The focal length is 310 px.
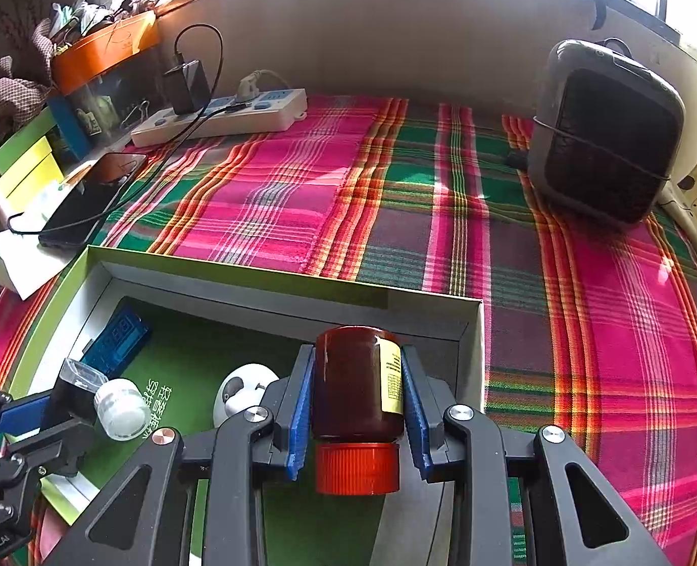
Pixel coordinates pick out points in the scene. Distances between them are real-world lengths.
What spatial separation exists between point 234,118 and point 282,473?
1.099 feet

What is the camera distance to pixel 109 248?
15.1 centimetres

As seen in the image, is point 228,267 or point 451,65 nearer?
point 228,267

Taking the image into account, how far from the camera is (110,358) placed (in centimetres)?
13.0

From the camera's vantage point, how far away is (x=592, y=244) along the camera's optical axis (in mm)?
173

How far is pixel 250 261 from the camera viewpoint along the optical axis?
18.3 cm

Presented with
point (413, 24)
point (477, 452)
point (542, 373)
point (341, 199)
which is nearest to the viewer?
point (477, 452)

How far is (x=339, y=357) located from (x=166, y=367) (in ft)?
0.339

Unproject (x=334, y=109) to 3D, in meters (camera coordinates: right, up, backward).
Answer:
(-0.017, 0.200, -0.320)

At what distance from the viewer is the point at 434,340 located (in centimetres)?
13.8

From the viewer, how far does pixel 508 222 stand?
18.9 centimetres

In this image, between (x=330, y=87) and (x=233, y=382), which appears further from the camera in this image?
(x=330, y=87)

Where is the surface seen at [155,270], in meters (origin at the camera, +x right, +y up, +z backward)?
(-0.109, 0.007, -0.151)

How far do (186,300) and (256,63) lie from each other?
0.417 m

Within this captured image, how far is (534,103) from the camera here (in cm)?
29.4

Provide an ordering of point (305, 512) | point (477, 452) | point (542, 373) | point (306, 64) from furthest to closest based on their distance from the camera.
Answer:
point (306, 64)
point (542, 373)
point (305, 512)
point (477, 452)

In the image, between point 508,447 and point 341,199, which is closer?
point 508,447

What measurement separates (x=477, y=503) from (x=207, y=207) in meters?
0.242

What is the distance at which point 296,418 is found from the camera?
3.09 inches

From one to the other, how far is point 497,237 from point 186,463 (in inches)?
7.77

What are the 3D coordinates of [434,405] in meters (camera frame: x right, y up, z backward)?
(0.024, -0.035, -0.081)

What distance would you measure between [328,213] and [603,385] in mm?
198

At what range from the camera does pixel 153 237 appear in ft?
0.674
